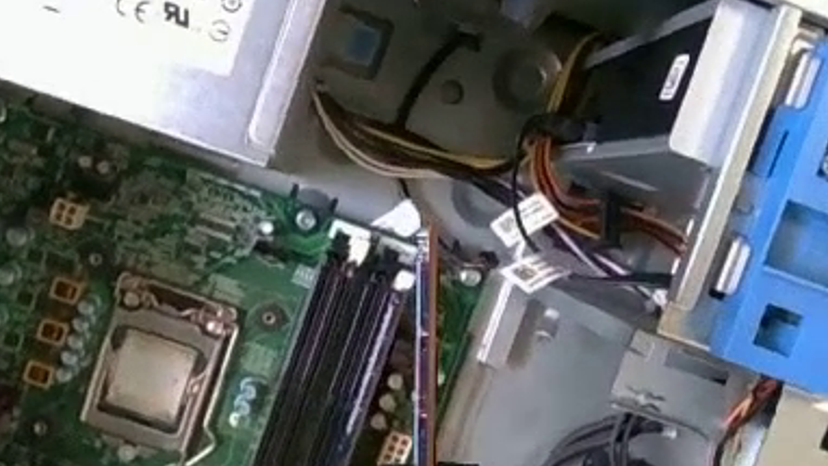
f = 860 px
Now find how far the CPU socket at (170, 339) is from the motherboard at (72, 371). Give it in cm. Around 4.3 centimetres.
How wide is the CPU socket where the fingers would close on it (cm)? Around 4.9 centimetres.
How far is the CPU socket from me, looking through this camera (cm)? Around 35.1 centimetres.
Estimate the camera's range to the motherboard at (72, 371). Give it in cm. Around 35.2 centimetres.
